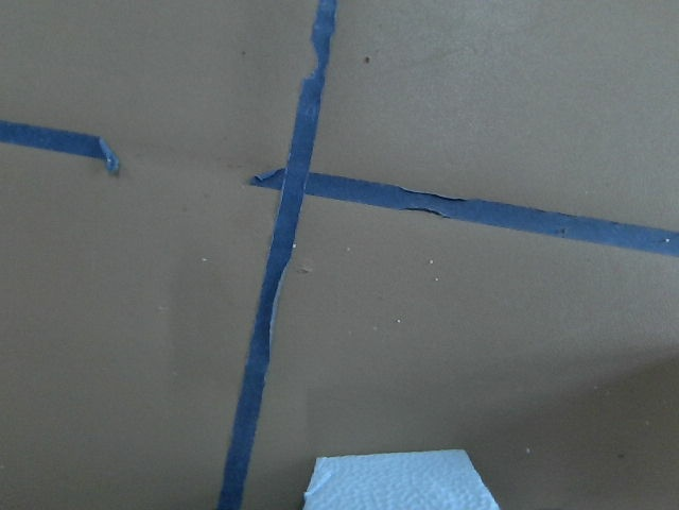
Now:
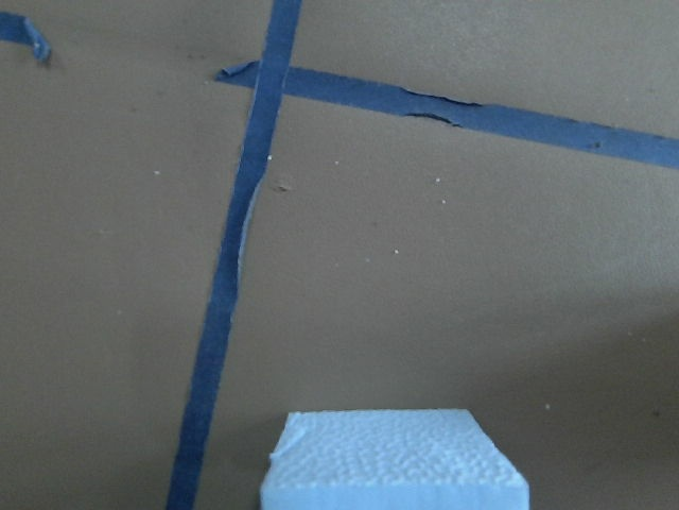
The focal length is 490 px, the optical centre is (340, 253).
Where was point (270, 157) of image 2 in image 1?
[294, 245]
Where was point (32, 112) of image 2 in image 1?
[105, 212]
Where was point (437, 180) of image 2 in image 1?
[431, 261]
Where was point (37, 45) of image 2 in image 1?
[109, 160]
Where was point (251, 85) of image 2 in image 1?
[279, 188]
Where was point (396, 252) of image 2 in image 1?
[398, 321]
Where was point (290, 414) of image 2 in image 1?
[318, 459]
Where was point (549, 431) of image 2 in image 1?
[530, 471]
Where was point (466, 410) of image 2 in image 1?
[462, 450]
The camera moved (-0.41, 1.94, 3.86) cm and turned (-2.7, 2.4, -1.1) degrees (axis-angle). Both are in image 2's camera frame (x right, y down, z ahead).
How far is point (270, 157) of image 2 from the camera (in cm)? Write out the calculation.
Same point in image 1: (294, 245)
Lens distortion: small
With the camera's turn undone = (294, 245) rotated by (2.7, -2.4, 1.1) degrees = (273, 221)
Shift in y = 221 - 157 = 64 px
Pixels from centre = 221 - 253 = -32 px
Depth = (focal length * move down - pixels from centre * move ahead) / shift = (490 * 1.94 - (-32) * 3.86) / 64 = (950.6 - (-123.52)) / 64 = 1074.12 / 64 = 16.8 cm
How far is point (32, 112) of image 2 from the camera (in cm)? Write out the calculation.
Same point in image 1: (105, 212)
Lens distortion: small
With the camera's turn undone = (105, 212) rotated by (2.7, -2.4, 1.1) degrees = (79, 183)
Shift in y = 183 - 112 = 71 px
Pixels from centre = 183 - 253 = -70 px
Depth = (focal length * move down - pixels from centre * move ahead) / shift = (490 * 1.94 - (-70) * 3.86) / 71 = (950.6 - (-270.2)) / 71 = 1220.8 / 71 = 17.2 cm
